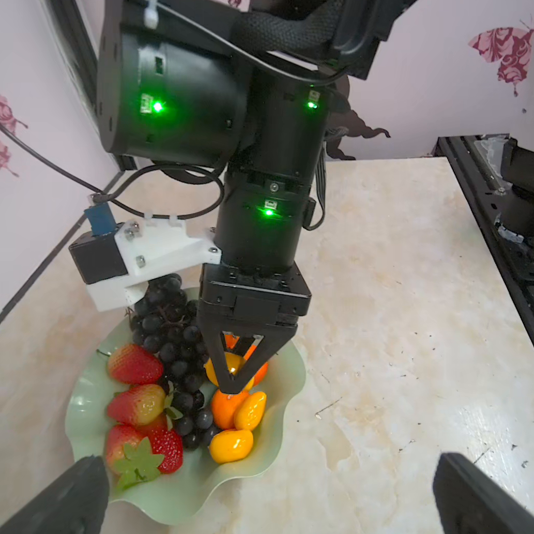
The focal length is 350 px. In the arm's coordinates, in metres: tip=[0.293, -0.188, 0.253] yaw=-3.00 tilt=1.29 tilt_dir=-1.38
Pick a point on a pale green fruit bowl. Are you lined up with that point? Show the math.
Pale green fruit bowl: at (179, 512)
Where the gripper would land if lowered straight down: below the picture
Offset right in the picture ≈ -0.098 m
Offset up in the picture ≈ 0.047 m
Picture right, in the arm's axes = (cos(yaw), sin(yaw)) = (cos(-3.00), sin(-3.00)) = (-0.990, -0.141)
Picture up, in the arm's axes = (-sin(yaw), cos(yaw)) = (0.141, -0.990)
Move = offset right * picture right + offset up * picture up = -0.098 * (-0.990, -0.141) + 0.047 * (0.141, -0.990) = (0.104, -0.033) m
New position = tip + move = (0.293, -0.188) + (0.104, -0.033) = (0.397, -0.221) m
Distance to move = sqrt(0.104^2 + (-0.033)^2) = 0.109 m
Lined up (within 0.02 m)? 0.109 >= 0.02, so no
